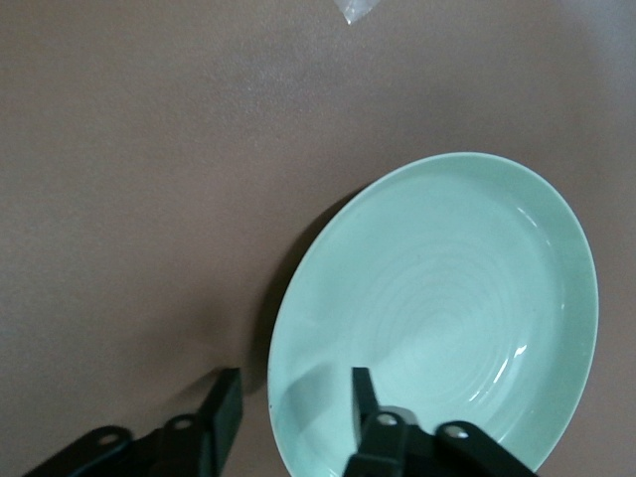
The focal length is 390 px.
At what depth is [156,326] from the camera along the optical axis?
0.147 meters

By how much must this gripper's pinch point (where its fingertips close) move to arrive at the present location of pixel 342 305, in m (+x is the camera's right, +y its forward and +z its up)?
(0.020, 0.007, 0.034)

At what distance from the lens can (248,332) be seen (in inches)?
6.30

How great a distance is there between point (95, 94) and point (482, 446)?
0.163 m

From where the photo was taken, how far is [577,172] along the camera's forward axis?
0.216m

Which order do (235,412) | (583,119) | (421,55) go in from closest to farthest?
(235,412) → (421,55) → (583,119)

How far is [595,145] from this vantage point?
0.716ft

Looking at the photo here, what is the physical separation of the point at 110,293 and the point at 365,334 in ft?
0.351

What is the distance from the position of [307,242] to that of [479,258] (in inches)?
3.61

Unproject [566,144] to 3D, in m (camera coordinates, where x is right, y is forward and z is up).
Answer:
(0.135, 0.210, 0.054)

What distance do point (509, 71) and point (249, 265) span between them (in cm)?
16.0

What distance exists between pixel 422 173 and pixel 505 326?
0.099 metres

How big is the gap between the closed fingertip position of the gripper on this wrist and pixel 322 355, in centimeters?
1.8

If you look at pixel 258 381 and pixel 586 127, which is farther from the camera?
pixel 586 127

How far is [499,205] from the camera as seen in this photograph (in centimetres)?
19.3

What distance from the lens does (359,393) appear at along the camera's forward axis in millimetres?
136

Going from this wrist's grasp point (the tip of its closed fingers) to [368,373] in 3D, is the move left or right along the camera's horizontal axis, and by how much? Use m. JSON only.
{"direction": "right", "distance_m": 0.029}

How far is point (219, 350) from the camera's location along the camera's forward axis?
0.514 ft

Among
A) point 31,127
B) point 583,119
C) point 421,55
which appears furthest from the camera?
point 583,119

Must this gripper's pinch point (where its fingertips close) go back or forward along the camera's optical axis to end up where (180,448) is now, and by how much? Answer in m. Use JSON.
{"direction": "back", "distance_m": 0.061}

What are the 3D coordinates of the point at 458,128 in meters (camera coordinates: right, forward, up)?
(0.066, 0.185, 0.055)

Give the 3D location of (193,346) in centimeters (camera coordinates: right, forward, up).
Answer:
(-5.1, 15.3, -4.1)

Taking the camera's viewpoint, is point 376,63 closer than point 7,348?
No

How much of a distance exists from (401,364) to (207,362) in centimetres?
9.1

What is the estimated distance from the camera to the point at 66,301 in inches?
5.35

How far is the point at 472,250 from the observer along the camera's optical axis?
0.193m

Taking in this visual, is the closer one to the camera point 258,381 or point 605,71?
point 258,381
